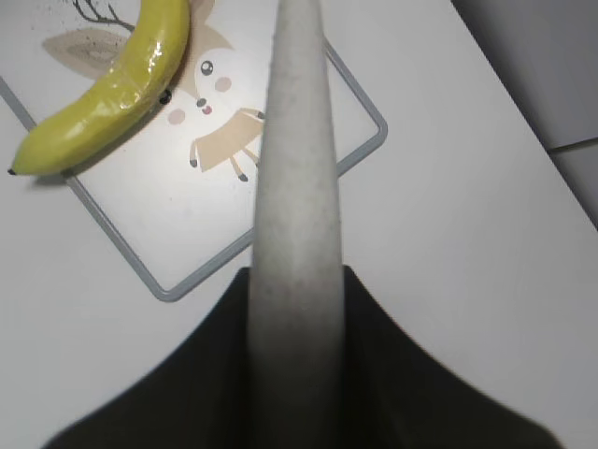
Is point (x=165, y=407) less than 4 centimetres out from the lens?
Answer:
no
Less than 80 centimetres between the lens and point (x=167, y=65)?
Answer:
yes
is point (x=408, y=23) further away than 80 centimetres from cam
Answer:
no
What's the distance to point (x=47, y=13) from the camera position (cm)? A rough figure will do. Write numbers in words.
Answer:
thirty-four centimetres
